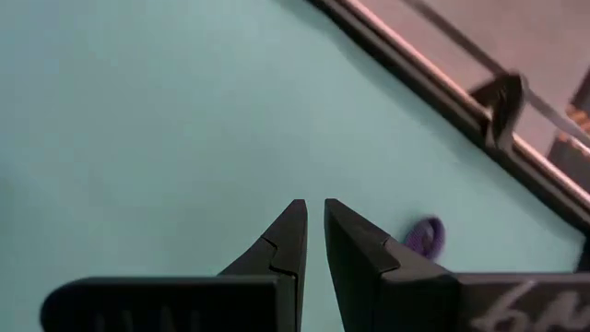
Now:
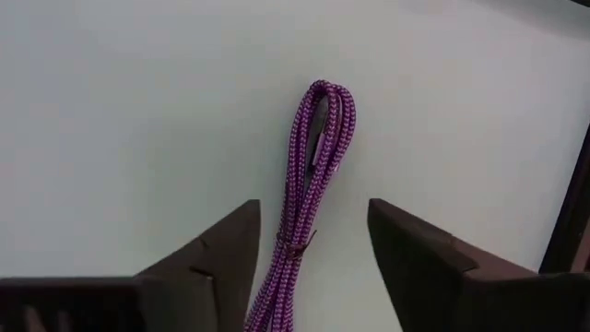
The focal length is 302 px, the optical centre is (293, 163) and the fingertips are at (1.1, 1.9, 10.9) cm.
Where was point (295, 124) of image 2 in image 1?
[416, 232]
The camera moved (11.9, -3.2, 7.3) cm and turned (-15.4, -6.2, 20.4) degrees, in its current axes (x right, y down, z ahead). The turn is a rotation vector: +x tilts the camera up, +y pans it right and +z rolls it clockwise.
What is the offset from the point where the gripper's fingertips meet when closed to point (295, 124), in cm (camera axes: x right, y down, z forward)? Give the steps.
In image 1: (416, 232)
Lens distortion: small
Without the rotation = (416, 232) rotated by (15.4, 6.2, -20.4) degrees = (458, 98)
Shift in x = 458 - 295 = 163 px
Pixels from centre = 458 - 293 = 165 px
Depth = (focal length × move right - pixels from centre × move ahead) / shift = (302 × 11.9 - 165 × 7.3) / 163 = (3593.8 - 1204.5) / 163 = 2389.3 / 163 = 14.7 cm
Right of the camera = (x - centre x) × depth / focal length = (295 - 293) × 14.7 / 302 = 0.1 cm
Down from the camera = (y - centre y) × depth / focal length = (124 - 163) × 14.7 / 302 = -1.9 cm
From the fingertips = (right, down, depth) - fingertips = (0.1, -1.9, 14.7) - (1.1, 1.9, 10.9) = (-1.0, -3.8, 3.8) cm
Between the fingers? no
